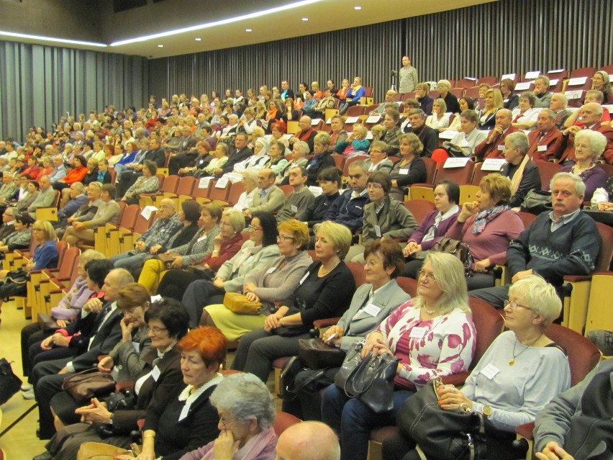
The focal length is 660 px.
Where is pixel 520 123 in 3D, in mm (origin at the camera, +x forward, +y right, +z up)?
(5949, 1943, 967)

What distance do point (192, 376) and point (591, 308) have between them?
188 centimetres

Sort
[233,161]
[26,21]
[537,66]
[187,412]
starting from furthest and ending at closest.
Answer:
[26,21] → [537,66] → [233,161] → [187,412]

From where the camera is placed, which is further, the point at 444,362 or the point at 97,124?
the point at 97,124

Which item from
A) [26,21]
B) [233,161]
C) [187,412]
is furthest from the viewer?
[26,21]

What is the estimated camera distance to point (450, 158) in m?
5.31

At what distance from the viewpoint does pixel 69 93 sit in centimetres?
1738

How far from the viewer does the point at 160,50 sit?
17.0m

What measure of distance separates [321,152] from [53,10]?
37.8 ft

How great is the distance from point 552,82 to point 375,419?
762cm

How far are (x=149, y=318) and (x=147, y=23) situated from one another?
13152mm

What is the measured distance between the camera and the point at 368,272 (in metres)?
3.00

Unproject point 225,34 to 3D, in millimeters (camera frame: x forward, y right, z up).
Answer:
(14328, -1770, 4279)

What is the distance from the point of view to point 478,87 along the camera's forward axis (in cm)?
909

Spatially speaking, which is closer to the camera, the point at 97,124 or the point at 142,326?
the point at 142,326

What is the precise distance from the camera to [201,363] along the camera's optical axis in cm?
242

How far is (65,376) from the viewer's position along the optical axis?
10.9 feet

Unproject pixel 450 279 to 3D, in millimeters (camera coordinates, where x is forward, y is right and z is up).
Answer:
(2557, 563, -194)

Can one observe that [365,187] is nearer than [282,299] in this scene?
No

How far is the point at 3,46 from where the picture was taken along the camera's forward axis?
16.0 m

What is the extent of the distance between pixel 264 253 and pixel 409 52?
9.35 meters

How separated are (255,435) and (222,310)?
64.8 inches

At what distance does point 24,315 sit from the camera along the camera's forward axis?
240 inches
